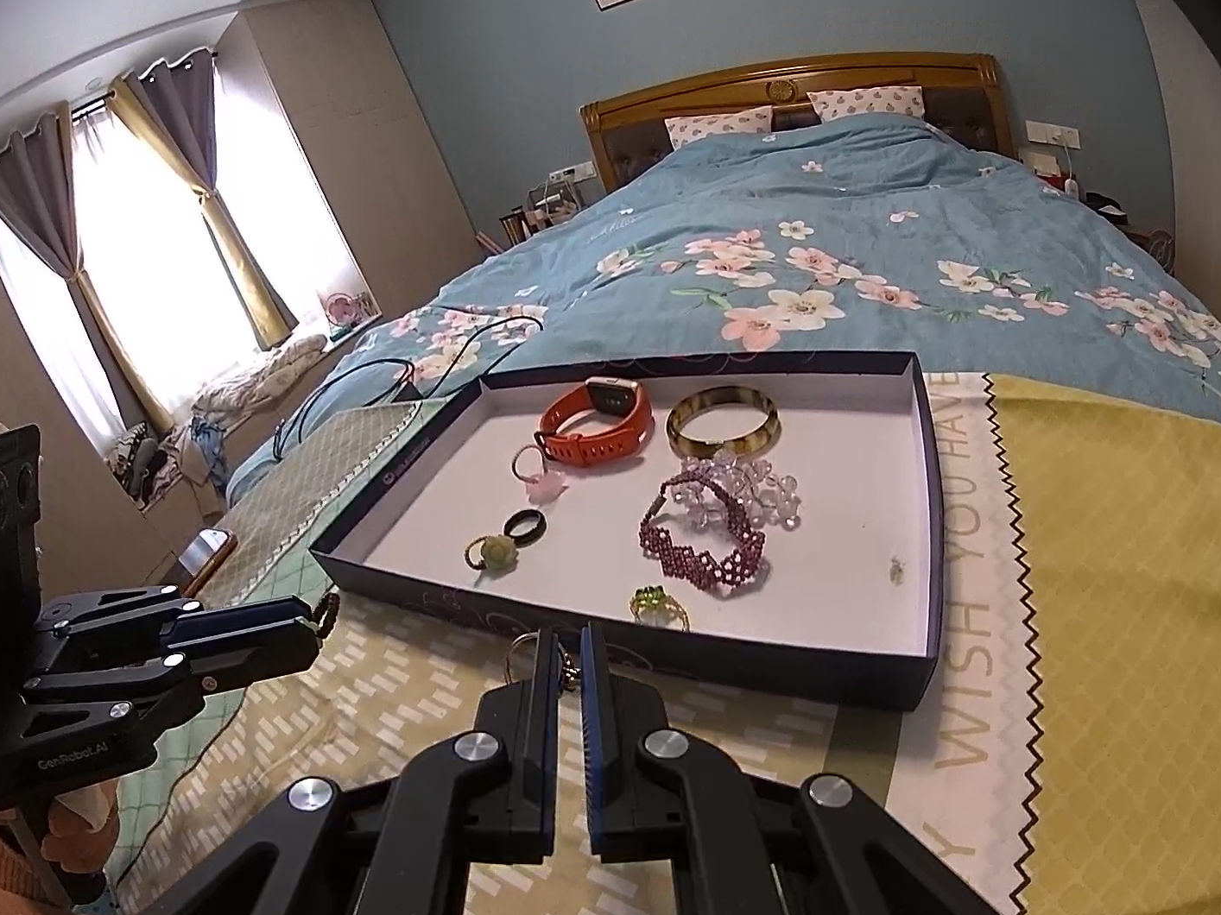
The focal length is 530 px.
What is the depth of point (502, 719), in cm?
8.9
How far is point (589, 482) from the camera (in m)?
0.29
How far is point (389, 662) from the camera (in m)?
0.24
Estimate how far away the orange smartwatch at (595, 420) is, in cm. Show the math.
Physical size ≈ 7.1 cm
Edges: (537, 430), (651, 411)
Apparent size = √((651 - 537)² + (430 - 411)²) = 116 px
Depth = focal length × physical size / apparent size = 530 × 7.1 / 116 = 32.4 cm
